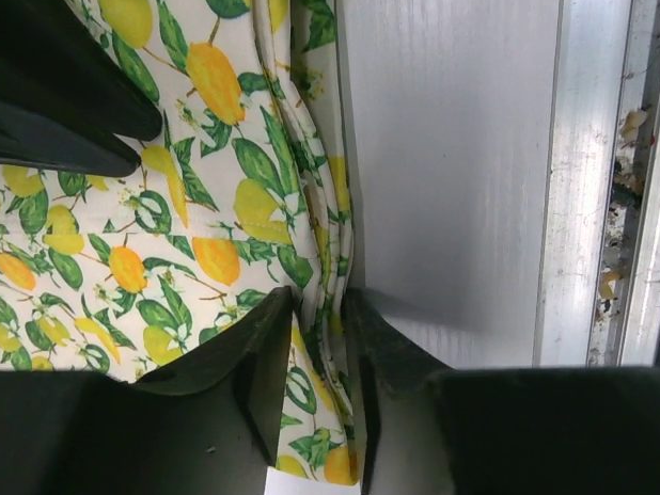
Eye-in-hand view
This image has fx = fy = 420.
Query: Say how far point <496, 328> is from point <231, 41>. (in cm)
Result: 11.9 cm
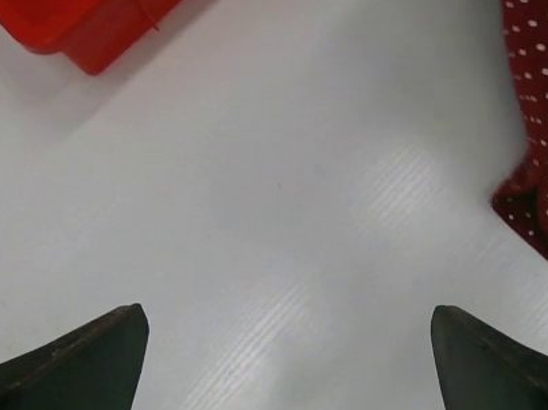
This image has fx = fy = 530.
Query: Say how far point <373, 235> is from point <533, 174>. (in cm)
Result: 10.9 cm
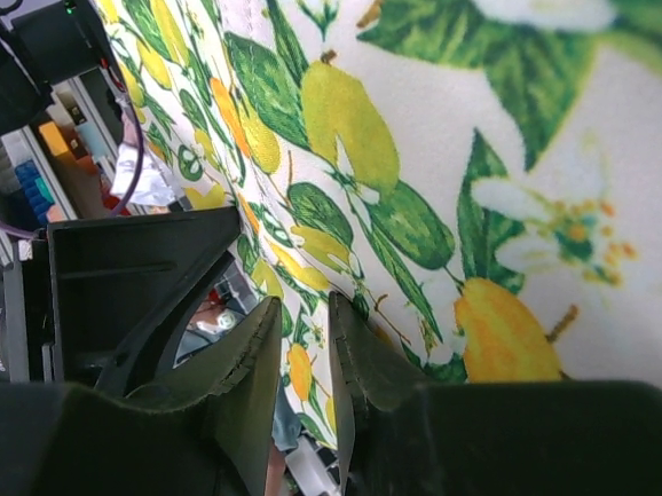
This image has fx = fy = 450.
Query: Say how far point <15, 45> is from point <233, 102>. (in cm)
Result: 38.1 cm
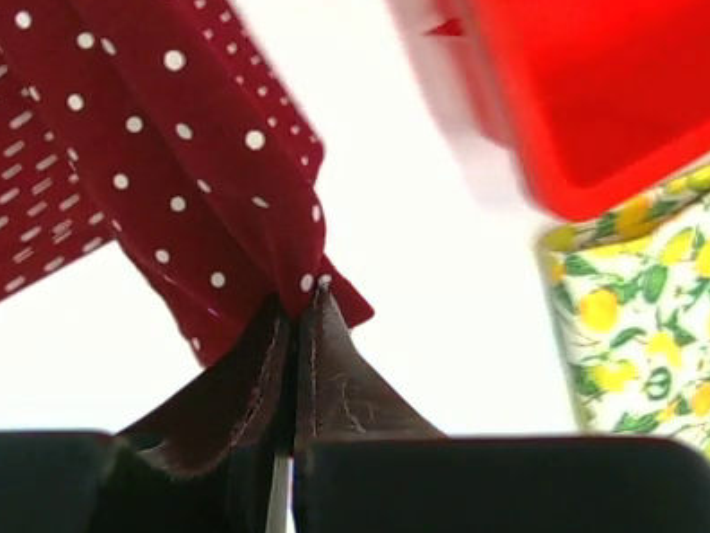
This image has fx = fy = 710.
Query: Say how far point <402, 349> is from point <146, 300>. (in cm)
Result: 12.6 cm
